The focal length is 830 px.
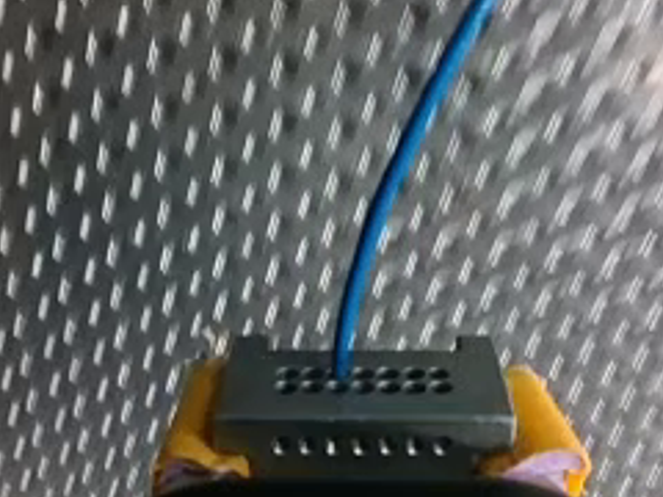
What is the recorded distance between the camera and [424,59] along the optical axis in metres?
0.26

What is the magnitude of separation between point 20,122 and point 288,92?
0.09 metres

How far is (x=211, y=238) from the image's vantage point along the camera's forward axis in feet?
1.00

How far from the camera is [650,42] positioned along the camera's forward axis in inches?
10.00

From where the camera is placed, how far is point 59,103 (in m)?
0.28

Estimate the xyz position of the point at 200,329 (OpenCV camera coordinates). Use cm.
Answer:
(-5.1, 3.2, 32.7)

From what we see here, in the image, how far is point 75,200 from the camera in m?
0.30

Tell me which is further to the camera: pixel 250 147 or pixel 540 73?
pixel 250 147

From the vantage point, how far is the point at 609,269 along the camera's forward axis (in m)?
0.29

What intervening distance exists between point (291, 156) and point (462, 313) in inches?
3.45

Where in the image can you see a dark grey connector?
(363,407)

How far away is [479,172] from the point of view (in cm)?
28.1

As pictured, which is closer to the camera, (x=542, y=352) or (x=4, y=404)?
(x=542, y=352)

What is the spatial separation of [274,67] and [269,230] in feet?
0.20

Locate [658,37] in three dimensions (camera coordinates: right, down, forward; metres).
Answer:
(0.099, -0.064, 0.253)

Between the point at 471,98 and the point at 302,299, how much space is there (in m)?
0.10

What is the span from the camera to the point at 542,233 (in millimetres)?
290
